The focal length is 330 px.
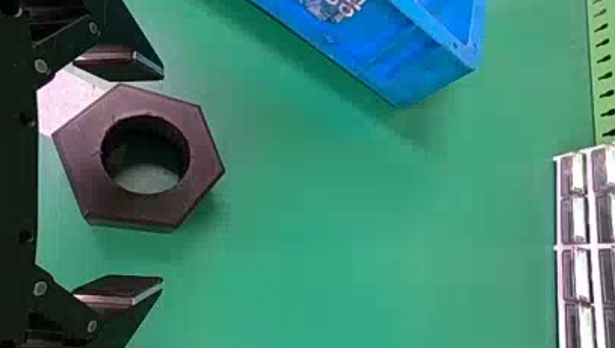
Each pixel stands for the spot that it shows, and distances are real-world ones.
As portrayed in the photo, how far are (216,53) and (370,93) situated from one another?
0.584ft

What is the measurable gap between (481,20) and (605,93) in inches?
22.11

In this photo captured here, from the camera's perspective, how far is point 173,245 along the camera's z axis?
242mm

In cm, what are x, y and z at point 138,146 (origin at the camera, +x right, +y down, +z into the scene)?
(-12.6, -2.1, 24.4)

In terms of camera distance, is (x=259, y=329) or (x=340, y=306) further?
(x=340, y=306)

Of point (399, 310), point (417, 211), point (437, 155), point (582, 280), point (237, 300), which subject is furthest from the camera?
point (582, 280)

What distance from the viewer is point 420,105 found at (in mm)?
420

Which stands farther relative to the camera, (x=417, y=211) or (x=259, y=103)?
(x=417, y=211)

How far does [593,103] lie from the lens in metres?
0.691

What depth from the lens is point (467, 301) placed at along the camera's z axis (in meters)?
0.382

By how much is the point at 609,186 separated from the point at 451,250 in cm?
28.3

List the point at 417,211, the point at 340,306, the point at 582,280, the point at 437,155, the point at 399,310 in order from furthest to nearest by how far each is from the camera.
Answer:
the point at 582,280 → the point at 437,155 → the point at 417,211 → the point at 399,310 → the point at 340,306

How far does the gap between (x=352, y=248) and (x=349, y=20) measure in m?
0.219

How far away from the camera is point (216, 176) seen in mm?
215

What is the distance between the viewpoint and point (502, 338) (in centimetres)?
39.6

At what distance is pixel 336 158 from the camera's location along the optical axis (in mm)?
336

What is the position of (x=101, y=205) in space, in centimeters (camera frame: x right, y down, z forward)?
(-11.4, 1.7, 18.0)

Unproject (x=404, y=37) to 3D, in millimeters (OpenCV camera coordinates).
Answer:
(90, -127, 303)

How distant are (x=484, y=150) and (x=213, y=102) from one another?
0.382 metres

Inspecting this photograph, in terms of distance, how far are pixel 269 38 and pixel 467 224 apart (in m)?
0.326

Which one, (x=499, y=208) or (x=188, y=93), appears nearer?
(x=188, y=93)

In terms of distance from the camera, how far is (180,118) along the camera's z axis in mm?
212

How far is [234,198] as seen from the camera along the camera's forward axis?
0.275m
